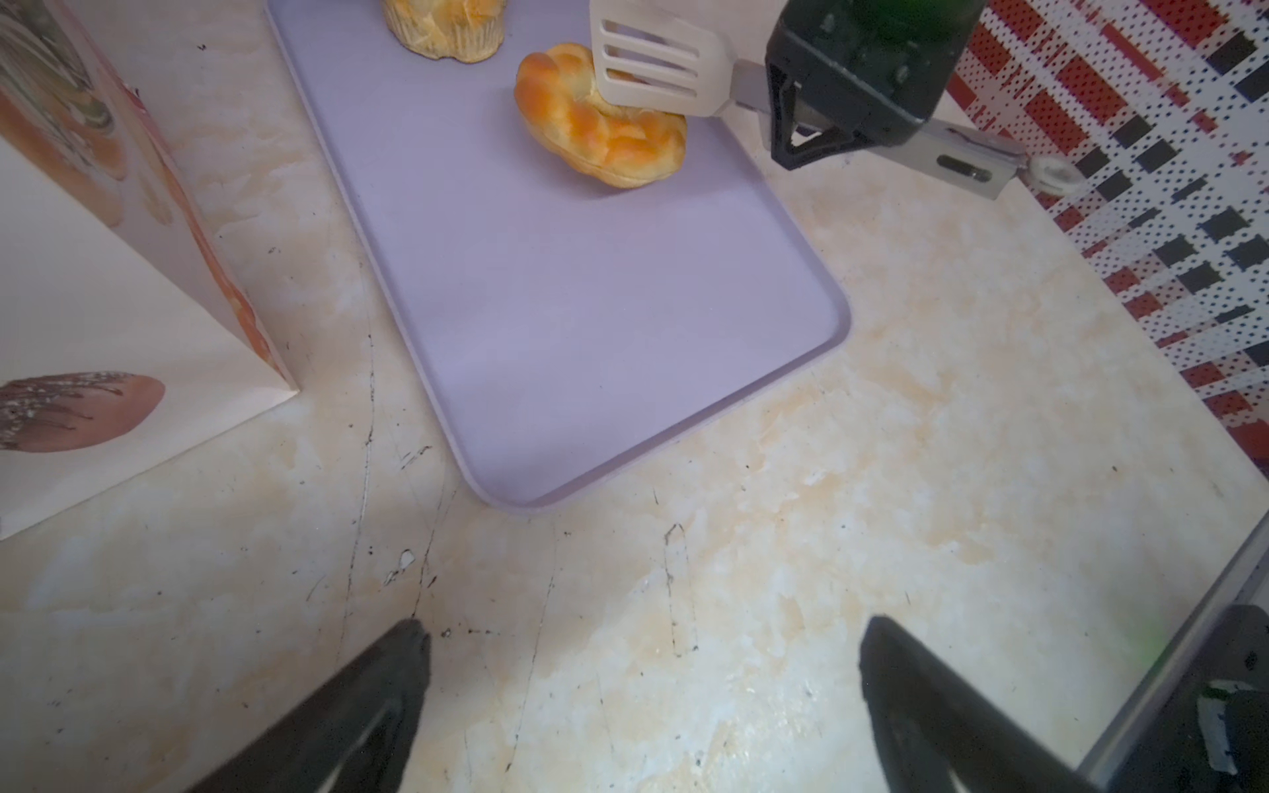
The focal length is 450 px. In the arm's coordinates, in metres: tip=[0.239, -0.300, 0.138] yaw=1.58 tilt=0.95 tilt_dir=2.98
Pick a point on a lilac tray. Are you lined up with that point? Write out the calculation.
Lilac tray: at (597, 312)
Where the gripper would land if lowered vertically: (576, 639)
Gap right in the image ≈ 0.002 m
Gap up in the image ≈ 0.164 m
Image right, in the arm's axes = (cos(yaw), sin(yaw)) = (cos(1.58), sin(1.58)) = (-0.009, 1.000)
Image up, in the arm's axes = (-sin(yaw), cos(yaw)) = (-1.000, -0.009)
Move = gap right × image right + gap up × image up = 0.002 × (-0.009, 1.000) + 0.164 × (-1.000, -0.009) = (-0.164, 0.001) m
New position = tip + move = (0.239, -0.300) + (-0.164, 0.001) = (0.075, -0.299) m
Length of the move = √((-0.164)² + 0.001²) = 0.164 m
Lined up (within 0.02 m)? 0.164 ≥ 0.02, so no
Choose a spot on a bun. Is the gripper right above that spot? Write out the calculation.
Bun: at (623, 144)
Where the gripper would land if lowered vertically: (576, 639)
Gap right in the image ≈ 0.006 m
Gap up in the image ≈ 0.233 m
Image right, in the arm's axes = (cos(yaw), sin(yaw)) = (cos(1.58), sin(1.58)) = (-0.009, 1.000)
Image up, in the arm's axes = (-sin(yaw), cos(yaw)) = (-1.000, -0.009)
Move = gap right × image right + gap up × image up = 0.006 × (-0.009, 1.000) + 0.233 × (-1.000, -0.009) = (-0.233, 0.004) m
New position = tip + move = (0.239, -0.300) + (-0.233, 0.004) = (0.006, -0.296) m
Length of the move = √((-0.233)² + 0.004²) = 0.233 m
Lined up (within 0.02 m)? 0.233 ≥ 0.02, so no
